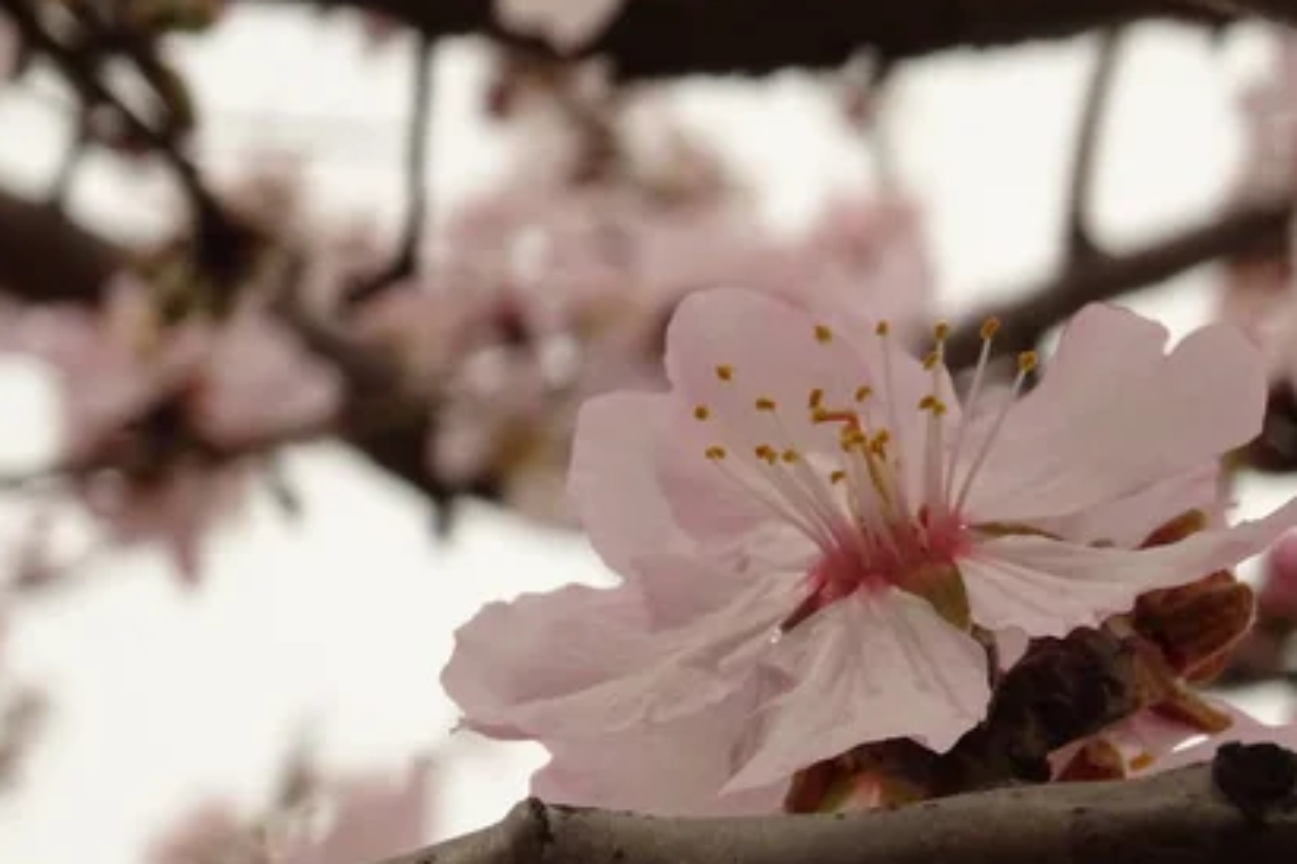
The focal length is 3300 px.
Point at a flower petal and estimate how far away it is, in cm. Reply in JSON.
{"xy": [1108, 574], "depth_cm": 14.8}
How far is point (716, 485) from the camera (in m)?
0.161
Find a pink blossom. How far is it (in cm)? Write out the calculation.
Position in the image: (849, 539)
Edge pixels: (444, 678), (1260, 394)
Apparent size = sqrt((1260 - 444)**2 + (678 - 394)**2) = 864 px
True size ~ 4.1 cm
Distance from the camera = focal length * true size / apparent size = 3300 * 4.1 / 864 = 15.7 cm
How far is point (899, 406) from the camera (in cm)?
16.9
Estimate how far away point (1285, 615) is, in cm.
31.8
